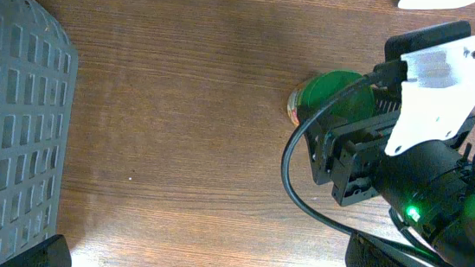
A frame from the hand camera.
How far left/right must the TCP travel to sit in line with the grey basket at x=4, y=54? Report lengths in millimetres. 157 left
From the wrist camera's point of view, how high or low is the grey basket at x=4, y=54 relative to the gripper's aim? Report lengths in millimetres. 45 up
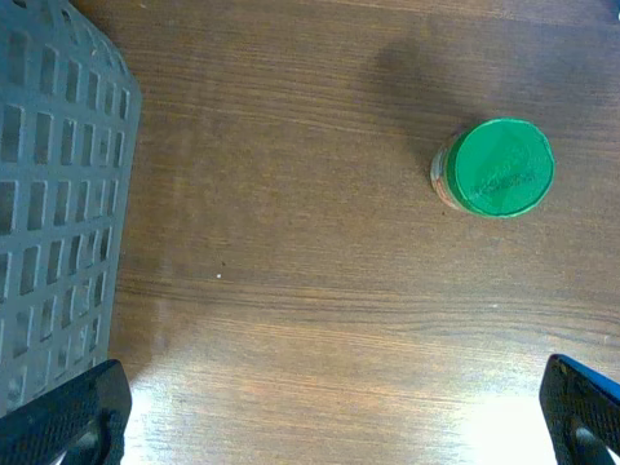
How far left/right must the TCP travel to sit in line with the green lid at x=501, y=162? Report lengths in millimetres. 108 right
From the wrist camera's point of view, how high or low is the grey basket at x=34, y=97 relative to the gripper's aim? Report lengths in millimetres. 41 up
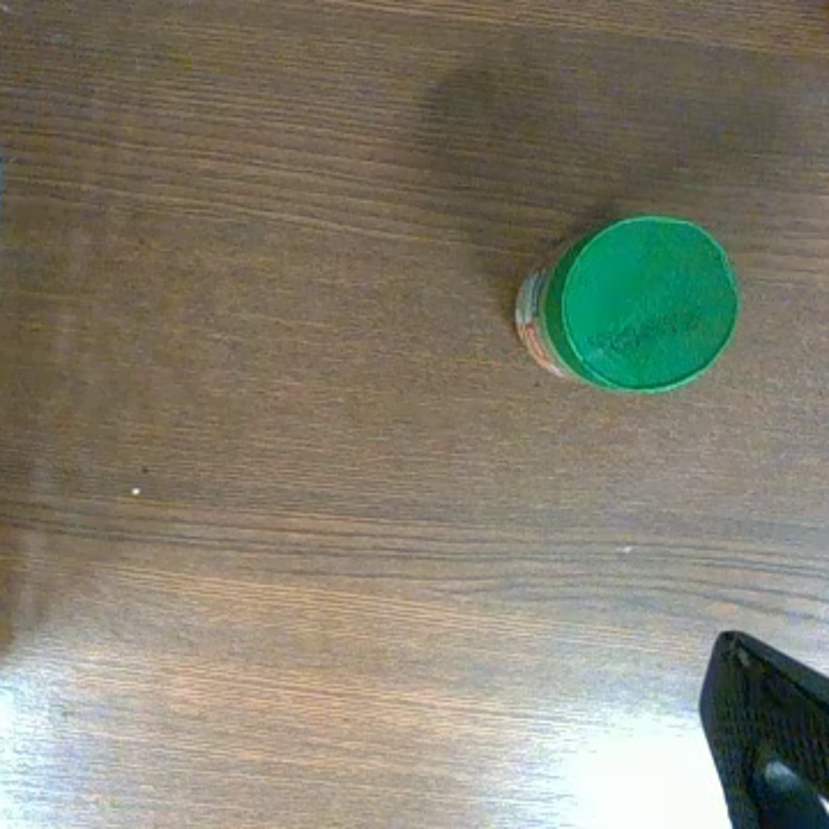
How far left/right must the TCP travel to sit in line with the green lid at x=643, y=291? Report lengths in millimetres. 112 right
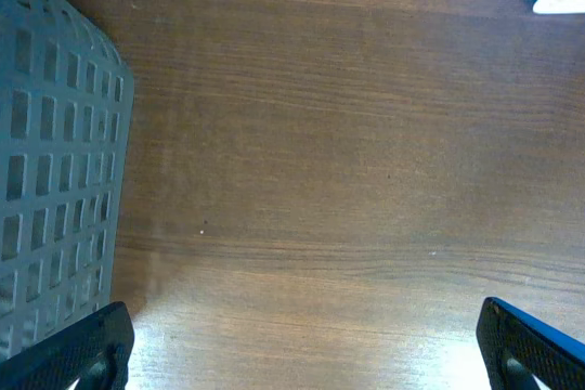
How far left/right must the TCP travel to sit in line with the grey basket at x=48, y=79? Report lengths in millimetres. 166 left
